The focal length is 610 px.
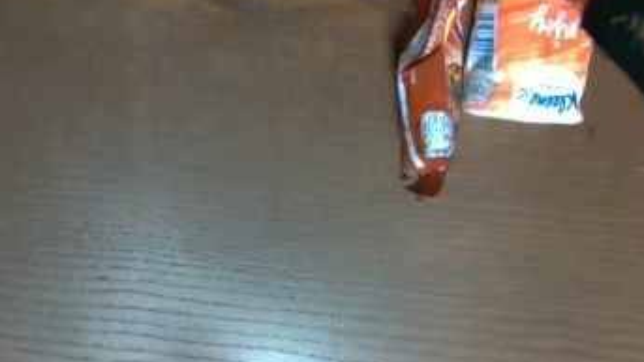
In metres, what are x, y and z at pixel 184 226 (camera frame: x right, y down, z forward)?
(-0.065, 0.022, 0.292)

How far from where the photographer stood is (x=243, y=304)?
301 mm

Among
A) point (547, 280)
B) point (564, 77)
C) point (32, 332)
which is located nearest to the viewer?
point (564, 77)

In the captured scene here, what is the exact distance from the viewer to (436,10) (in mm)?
260

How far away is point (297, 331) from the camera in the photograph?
12.04 inches

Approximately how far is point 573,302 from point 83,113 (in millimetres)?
264

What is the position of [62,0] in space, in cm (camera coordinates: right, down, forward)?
(-11.2, -7.7, 27.1)

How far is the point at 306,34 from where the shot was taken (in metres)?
0.285

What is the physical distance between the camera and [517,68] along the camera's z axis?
0.266 metres

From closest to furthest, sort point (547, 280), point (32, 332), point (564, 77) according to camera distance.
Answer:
1. point (564, 77)
2. point (32, 332)
3. point (547, 280)

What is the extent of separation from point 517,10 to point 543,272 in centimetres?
13.6

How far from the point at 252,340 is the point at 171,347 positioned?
0.040 m

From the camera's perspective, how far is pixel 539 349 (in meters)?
0.323

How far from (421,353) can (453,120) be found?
0.129 metres

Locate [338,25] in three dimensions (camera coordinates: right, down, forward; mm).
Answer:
(8, -71, 286)

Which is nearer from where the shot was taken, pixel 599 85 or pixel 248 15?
pixel 248 15

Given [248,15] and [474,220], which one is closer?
[248,15]

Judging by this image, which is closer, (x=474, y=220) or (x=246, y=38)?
(x=246, y=38)

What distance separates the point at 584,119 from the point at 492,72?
72mm

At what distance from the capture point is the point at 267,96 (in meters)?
0.287

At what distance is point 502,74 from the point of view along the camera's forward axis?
267mm

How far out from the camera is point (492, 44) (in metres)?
0.265

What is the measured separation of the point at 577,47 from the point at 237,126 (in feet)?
0.508
